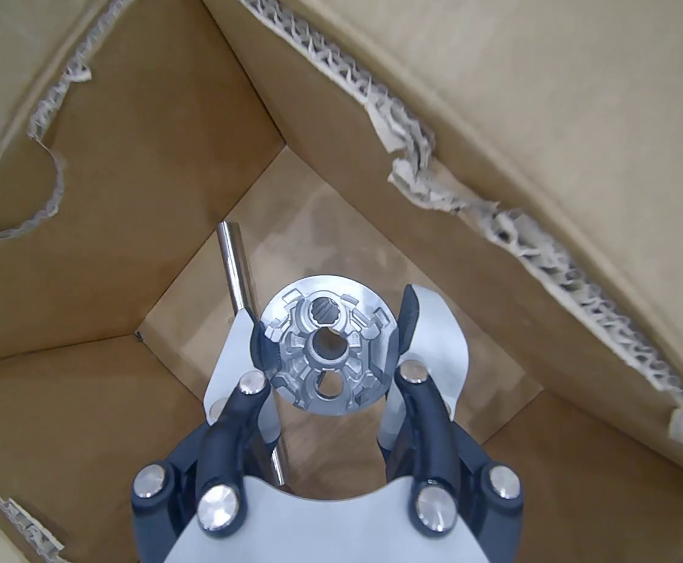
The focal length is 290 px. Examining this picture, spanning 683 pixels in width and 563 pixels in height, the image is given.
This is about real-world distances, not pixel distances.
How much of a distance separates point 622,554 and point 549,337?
0.10 metres

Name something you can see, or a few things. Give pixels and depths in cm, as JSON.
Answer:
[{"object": "machined metal disc", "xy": [326, 364], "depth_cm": 11.7}, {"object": "polished steel rod", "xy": [235, 262], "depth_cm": 23.4}]

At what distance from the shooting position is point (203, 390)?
9.92 inches

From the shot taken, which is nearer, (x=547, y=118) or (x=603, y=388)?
(x=547, y=118)

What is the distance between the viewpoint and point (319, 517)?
5.6 cm

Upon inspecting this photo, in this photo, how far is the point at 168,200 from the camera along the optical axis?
18.4cm

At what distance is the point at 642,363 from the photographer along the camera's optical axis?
0.272ft

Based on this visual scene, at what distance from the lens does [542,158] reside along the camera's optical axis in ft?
0.25

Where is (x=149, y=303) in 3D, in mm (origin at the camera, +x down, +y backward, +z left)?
(21, -249, 167)

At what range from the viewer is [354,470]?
0.24m

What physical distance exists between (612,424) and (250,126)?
28.3 centimetres

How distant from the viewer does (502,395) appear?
0.23 metres

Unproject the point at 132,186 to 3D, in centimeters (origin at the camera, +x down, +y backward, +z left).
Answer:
(-5.0, -15.6, 11.4)

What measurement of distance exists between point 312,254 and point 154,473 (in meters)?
0.18

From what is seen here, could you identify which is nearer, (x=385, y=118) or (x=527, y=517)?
(x=385, y=118)

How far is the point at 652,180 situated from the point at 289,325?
0.393 ft

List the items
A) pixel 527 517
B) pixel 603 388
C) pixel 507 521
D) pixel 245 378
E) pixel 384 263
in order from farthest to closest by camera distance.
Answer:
1. pixel 384 263
2. pixel 527 517
3. pixel 603 388
4. pixel 245 378
5. pixel 507 521

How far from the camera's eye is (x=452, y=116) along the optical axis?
8.0 cm
